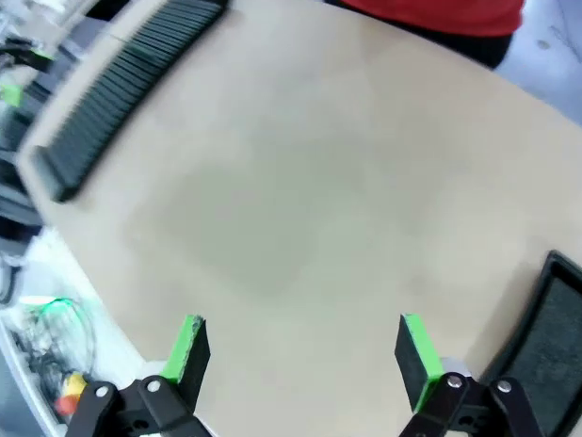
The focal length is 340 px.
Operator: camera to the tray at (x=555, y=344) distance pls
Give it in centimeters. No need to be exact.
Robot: Roughly 26 cm.
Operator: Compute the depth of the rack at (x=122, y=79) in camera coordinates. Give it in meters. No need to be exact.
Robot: Roughly 0.54 m.
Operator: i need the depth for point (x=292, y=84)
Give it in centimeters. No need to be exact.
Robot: Roughly 45 cm.
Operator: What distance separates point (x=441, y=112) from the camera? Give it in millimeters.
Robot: Roughly 378 mm.
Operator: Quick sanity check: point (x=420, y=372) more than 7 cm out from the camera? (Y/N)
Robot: Y.
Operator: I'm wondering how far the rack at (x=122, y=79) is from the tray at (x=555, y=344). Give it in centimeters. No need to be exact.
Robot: Roughly 75 cm.
